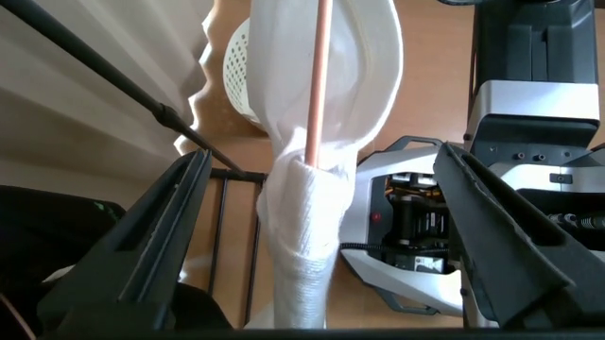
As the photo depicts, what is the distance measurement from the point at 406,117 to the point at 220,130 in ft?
2.754

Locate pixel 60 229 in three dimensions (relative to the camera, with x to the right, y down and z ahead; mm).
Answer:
(-345, 86, 427)

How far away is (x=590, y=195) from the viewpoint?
1.215 ft

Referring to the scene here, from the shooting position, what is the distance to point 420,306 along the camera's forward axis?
3.708 ft

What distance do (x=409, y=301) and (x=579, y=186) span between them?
2.999ft

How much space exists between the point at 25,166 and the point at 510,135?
84.9 centimetres

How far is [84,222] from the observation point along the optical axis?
0.500 meters

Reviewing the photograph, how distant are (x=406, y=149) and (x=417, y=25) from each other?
0.715 metres

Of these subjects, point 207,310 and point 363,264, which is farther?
point 363,264

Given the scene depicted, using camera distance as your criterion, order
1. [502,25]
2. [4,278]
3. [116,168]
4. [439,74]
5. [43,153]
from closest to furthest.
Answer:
[4,278] → [502,25] → [43,153] → [116,168] → [439,74]

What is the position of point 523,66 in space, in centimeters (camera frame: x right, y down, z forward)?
(31.0, -14.4, 41.9)

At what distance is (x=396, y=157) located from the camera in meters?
1.080

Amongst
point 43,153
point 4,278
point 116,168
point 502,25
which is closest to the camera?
point 4,278

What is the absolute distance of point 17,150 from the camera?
55.3 cm

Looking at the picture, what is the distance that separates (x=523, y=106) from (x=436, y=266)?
2.655 ft

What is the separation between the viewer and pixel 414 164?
42.21 inches

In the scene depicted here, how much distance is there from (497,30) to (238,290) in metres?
1.217

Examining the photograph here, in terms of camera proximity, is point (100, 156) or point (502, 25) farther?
point (100, 156)

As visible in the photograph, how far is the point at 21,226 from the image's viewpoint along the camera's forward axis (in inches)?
14.69

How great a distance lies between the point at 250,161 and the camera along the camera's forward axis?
1.368 metres

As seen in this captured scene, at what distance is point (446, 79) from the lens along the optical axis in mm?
1374

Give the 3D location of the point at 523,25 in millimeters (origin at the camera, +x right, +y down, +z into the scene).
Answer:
(316, -206, 427)

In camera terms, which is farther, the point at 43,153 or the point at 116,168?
the point at 116,168
